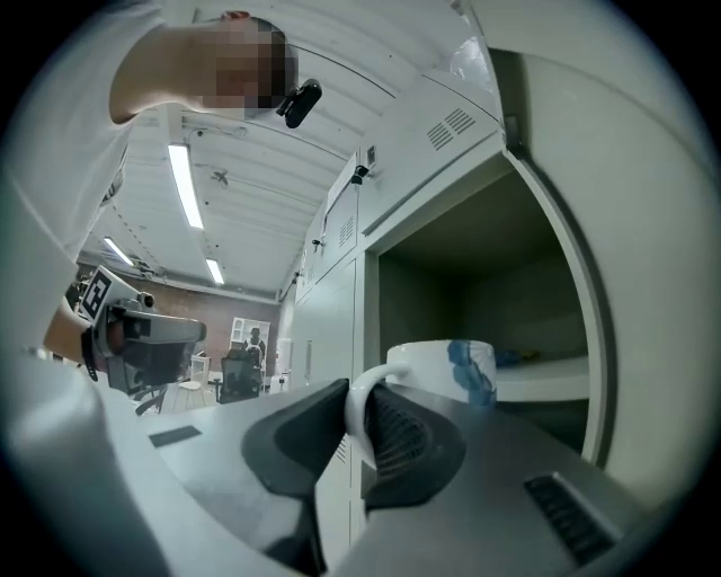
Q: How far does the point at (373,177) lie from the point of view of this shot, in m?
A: Roughly 0.313 m.
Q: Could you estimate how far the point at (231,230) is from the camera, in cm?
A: Around 219.8 cm.
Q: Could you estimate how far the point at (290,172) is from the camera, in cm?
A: Estimated at 149.8 cm.
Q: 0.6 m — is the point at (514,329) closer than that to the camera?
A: yep
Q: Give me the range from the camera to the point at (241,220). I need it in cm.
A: The camera is 204.4 cm from the point at (241,220).
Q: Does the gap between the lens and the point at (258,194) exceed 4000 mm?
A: nope
